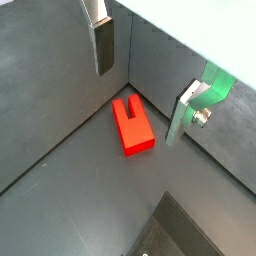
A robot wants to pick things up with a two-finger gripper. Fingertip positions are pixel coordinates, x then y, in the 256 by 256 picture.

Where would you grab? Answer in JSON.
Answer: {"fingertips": [[113, 132], [149, 119]]}

